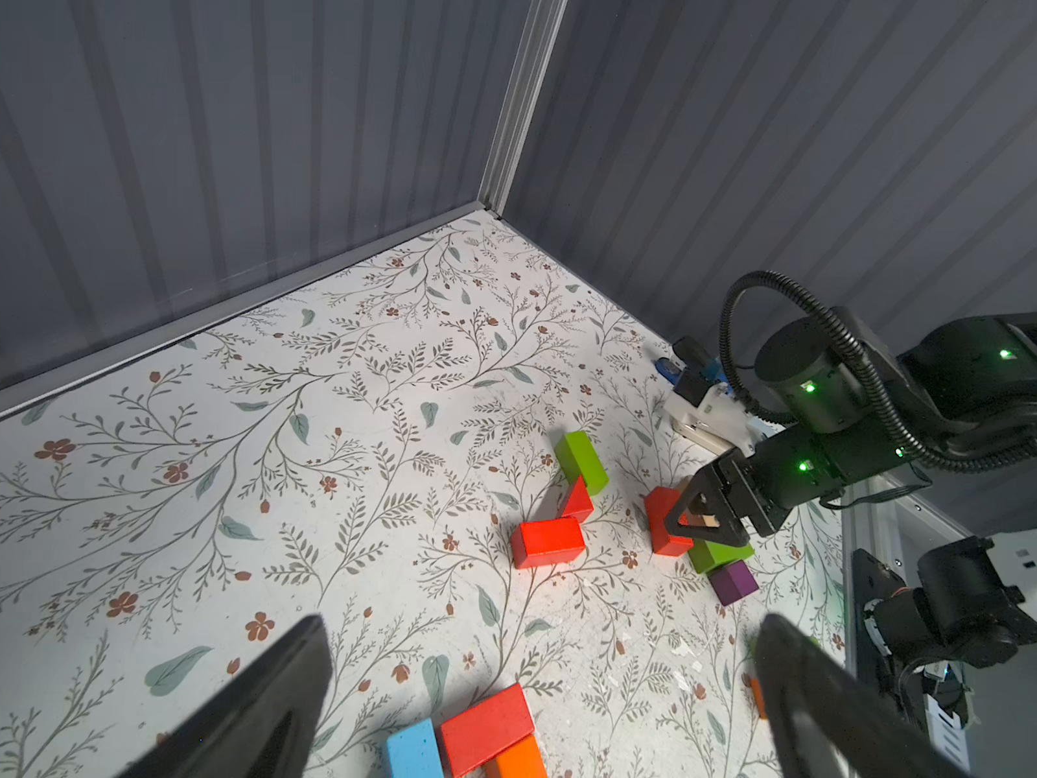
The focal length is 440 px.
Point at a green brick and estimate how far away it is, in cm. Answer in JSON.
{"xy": [577, 455], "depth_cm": 45.3}
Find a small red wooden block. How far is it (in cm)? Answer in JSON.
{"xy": [667, 546], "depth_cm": 44.1}
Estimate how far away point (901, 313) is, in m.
0.599
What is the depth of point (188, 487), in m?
0.329
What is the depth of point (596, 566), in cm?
41.4
